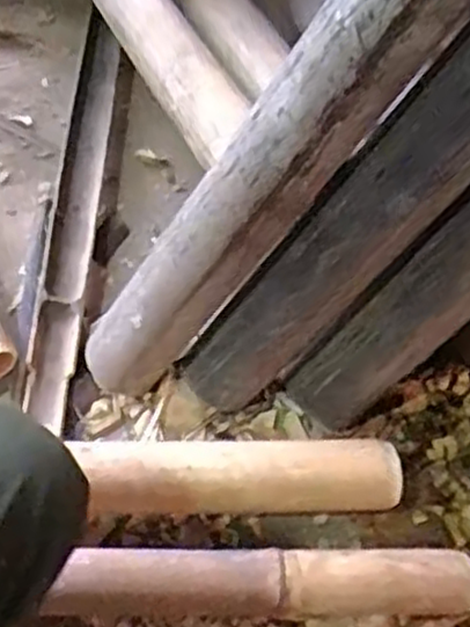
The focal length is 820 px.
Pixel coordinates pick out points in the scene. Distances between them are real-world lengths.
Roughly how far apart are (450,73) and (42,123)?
495 mm

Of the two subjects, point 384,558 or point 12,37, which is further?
point 12,37

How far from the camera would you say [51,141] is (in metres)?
0.860

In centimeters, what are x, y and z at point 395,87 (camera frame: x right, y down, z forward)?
(10.0, -14.2, 52.6)

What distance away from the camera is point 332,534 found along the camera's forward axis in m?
0.709

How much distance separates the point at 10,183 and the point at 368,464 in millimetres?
456

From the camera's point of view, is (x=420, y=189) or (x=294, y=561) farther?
(x=294, y=561)

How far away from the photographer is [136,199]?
85.7 cm

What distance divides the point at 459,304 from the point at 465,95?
0.169 m

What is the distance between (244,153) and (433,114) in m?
0.124

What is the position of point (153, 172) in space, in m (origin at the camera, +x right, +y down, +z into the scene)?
(-0.088, -0.152, 0.872)

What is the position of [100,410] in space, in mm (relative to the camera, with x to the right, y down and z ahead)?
(-118, 85, 717)

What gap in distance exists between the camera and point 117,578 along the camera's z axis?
60.1 centimetres

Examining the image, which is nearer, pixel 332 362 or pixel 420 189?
pixel 420 189

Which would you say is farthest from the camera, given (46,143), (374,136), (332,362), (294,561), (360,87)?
(46,143)

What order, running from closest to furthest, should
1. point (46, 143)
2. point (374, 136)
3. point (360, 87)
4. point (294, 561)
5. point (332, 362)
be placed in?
point (360, 87)
point (374, 136)
point (294, 561)
point (332, 362)
point (46, 143)

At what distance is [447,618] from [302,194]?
346 mm

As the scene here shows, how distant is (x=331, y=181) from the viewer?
59.7 centimetres

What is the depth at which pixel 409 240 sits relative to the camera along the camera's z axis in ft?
1.996

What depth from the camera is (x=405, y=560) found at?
0.647m

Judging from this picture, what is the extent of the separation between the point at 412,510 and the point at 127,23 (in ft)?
1.544

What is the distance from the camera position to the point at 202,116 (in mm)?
610

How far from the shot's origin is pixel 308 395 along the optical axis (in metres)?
0.717
